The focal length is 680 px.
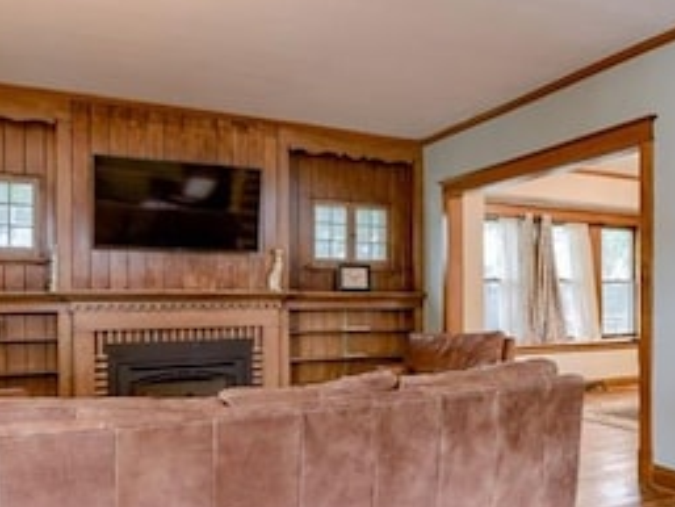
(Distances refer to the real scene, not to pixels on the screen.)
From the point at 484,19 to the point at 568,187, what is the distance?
13.8ft

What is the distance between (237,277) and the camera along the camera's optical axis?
6163 millimetres

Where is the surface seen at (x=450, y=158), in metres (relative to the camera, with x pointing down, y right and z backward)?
(-0.86, 1.09, -6.22)

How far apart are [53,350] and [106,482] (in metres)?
4.04

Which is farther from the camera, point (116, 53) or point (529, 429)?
point (116, 53)

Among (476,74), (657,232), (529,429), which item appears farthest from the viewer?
(476,74)

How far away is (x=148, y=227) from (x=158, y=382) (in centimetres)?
123

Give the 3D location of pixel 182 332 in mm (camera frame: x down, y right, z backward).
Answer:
(655, -1163, -5761)

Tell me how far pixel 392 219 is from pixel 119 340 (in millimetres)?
2680

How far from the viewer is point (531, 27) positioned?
12.3 feet

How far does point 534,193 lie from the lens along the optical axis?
7.34m

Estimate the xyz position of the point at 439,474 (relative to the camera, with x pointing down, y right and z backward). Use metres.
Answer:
(0.78, 0.37, -2.32)

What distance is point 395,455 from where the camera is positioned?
7.40 feet

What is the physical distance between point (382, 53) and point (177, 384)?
309 centimetres

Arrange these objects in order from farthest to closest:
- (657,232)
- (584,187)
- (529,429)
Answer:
1. (584,187)
2. (657,232)
3. (529,429)

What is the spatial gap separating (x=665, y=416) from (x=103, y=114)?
4.69m

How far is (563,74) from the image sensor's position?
451cm

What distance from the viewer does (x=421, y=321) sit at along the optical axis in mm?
6646

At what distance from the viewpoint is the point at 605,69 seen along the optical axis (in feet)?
13.8

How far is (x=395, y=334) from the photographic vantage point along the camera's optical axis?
6.69 meters

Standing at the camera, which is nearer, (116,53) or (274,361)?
(116,53)

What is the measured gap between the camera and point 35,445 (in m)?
1.88

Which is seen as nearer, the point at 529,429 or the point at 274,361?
the point at 529,429
